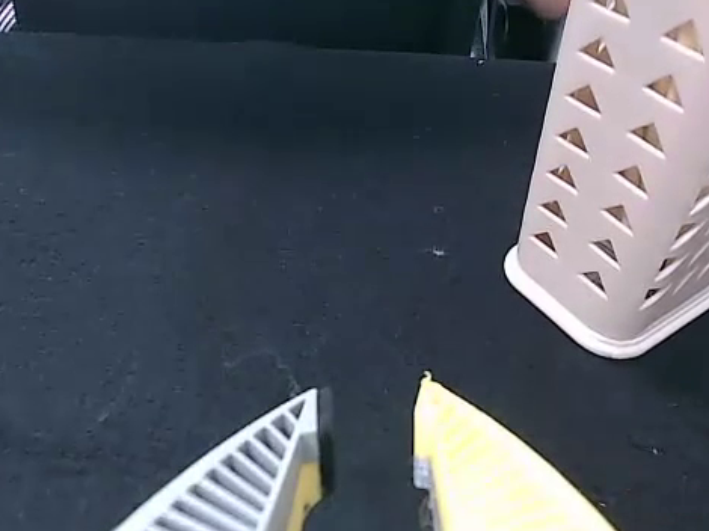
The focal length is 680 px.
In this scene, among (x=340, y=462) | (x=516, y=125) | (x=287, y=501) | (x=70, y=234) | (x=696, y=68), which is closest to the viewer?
(x=287, y=501)

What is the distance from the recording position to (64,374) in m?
0.253

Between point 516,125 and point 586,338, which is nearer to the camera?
point 586,338

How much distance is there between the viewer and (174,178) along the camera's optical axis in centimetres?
33.5

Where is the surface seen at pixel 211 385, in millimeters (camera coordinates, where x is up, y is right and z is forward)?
(-44, -52, 251)

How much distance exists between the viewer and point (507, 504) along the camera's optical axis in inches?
3.71

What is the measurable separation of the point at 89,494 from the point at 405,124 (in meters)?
0.241

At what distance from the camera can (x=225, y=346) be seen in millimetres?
264

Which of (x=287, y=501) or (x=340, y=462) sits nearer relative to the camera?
(x=287, y=501)

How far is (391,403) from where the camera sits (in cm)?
24.7

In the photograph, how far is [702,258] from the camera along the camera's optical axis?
0.794ft

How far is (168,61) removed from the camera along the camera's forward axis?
0.413 m

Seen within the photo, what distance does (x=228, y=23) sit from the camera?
0.471 m

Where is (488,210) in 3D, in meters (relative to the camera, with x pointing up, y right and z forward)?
(0.026, 0.063, 0.325)

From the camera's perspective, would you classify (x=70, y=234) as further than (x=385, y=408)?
Yes

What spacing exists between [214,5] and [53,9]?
0.104m

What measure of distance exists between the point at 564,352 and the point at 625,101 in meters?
0.106

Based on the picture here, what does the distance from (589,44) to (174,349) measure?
0.178 m

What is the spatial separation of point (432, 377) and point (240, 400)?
0.233 feet

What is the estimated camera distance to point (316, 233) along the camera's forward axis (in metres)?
0.310

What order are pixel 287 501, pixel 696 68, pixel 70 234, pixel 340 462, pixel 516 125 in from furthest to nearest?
pixel 516 125 > pixel 70 234 > pixel 340 462 > pixel 696 68 > pixel 287 501

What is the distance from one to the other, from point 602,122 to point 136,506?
188 millimetres

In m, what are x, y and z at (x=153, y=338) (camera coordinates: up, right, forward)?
(-0.028, -0.077, 0.266)
